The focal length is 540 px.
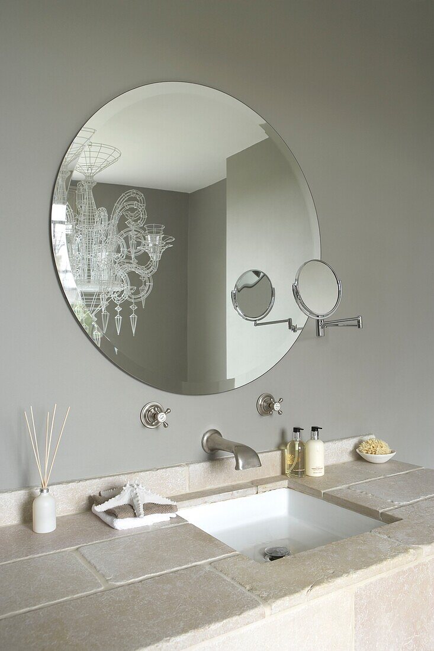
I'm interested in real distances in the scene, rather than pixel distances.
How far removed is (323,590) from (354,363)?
3.88 ft

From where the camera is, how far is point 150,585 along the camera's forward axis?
1074mm

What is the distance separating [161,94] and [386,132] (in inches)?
43.5

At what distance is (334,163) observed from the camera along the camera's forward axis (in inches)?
82.4

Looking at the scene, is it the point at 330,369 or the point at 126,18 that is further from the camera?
the point at 330,369

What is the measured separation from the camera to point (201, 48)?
1.74 meters

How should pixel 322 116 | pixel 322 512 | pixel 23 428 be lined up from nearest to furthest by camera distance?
1. pixel 23 428
2. pixel 322 512
3. pixel 322 116

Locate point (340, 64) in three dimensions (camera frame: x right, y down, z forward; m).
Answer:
(0.49, -1.03, 2.13)

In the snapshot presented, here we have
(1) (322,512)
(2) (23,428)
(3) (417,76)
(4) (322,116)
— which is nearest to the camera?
(2) (23,428)

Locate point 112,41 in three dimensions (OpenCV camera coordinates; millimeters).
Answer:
(-303, -825, 1568)

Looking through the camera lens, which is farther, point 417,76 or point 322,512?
point 417,76

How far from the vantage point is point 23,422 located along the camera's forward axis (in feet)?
4.64

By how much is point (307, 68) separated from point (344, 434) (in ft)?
4.59

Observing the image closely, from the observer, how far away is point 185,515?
1581 mm

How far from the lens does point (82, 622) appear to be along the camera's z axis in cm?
94

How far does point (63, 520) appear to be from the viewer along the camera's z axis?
141 cm

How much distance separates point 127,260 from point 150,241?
10 cm

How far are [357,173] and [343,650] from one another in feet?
5.54

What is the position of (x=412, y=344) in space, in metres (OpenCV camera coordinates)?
(0.85, 0.08, 2.35)

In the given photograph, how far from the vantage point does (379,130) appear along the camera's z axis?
2256mm

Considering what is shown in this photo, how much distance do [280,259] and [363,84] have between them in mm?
893

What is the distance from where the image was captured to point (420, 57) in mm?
2441

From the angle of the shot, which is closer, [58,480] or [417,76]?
[58,480]
